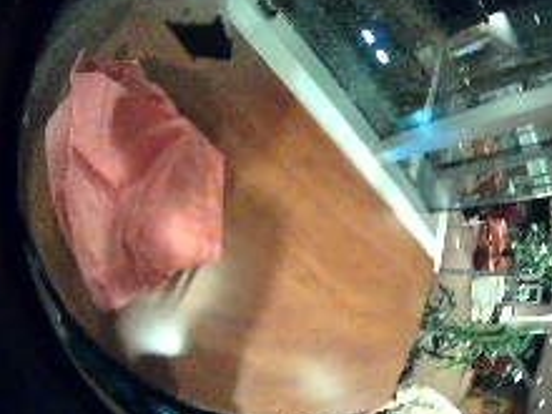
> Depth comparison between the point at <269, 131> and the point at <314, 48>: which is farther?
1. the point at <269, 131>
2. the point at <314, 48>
2
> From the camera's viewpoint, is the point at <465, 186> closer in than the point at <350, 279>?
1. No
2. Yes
1
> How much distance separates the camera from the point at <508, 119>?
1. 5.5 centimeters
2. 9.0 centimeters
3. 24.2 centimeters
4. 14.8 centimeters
3
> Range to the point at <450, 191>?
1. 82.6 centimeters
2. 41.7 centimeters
1
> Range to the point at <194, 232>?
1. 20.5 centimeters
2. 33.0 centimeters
1
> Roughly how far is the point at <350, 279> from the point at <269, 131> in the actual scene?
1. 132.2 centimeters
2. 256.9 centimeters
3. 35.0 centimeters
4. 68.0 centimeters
3
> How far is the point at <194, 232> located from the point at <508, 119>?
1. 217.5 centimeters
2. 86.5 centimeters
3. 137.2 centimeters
2
